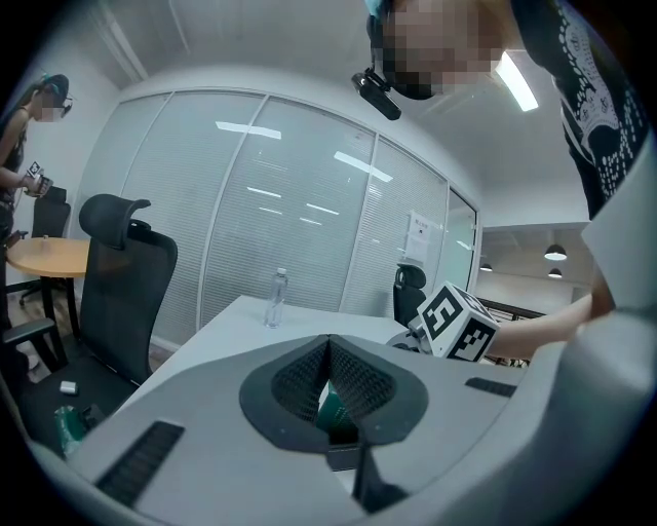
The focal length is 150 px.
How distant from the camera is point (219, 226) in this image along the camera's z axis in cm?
95.5

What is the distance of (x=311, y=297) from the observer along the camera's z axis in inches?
45.78

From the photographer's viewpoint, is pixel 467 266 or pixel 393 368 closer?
pixel 393 368

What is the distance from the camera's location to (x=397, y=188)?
1.302 m

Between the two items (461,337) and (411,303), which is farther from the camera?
(411,303)

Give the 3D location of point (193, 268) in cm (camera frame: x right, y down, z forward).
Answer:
(-96.7, 4.6, 91.9)

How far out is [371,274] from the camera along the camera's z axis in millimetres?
1282

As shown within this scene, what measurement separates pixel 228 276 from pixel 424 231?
180.2 cm

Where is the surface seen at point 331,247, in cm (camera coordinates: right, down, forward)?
(3.1, -11.7, 117.6)

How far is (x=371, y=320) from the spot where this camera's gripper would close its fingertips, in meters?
0.897

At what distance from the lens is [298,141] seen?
104.5 centimetres

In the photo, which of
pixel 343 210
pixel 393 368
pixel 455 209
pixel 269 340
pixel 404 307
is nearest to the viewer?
pixel 393 368

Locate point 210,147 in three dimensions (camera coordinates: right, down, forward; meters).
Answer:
(-0.907, -0.900, 0.873)

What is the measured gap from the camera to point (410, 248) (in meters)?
1.376

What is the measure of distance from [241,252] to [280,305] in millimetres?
658

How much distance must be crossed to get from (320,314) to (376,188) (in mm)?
1123

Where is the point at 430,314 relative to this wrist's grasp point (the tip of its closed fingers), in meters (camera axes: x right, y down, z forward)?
(0.120, 0.011, 0.055)

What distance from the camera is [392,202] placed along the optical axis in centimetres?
129.6

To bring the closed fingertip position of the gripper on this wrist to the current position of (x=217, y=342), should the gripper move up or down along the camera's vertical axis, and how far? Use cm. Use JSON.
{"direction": "down", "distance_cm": 17.8}

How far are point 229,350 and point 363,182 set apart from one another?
54.64 inches

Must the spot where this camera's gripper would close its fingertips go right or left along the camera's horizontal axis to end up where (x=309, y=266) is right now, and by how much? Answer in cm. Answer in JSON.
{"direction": "left", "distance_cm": 13.8}

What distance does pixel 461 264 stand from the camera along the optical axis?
1.686 metres

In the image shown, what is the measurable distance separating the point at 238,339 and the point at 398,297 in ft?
3.665

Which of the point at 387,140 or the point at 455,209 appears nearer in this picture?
the point at 387,140

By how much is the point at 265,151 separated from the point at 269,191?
0.341m

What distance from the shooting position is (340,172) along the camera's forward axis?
1152mm

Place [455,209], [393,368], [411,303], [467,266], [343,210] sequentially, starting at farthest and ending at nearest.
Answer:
[467,266]
[455,209]
[343,210]
[411,303]
[393,368]
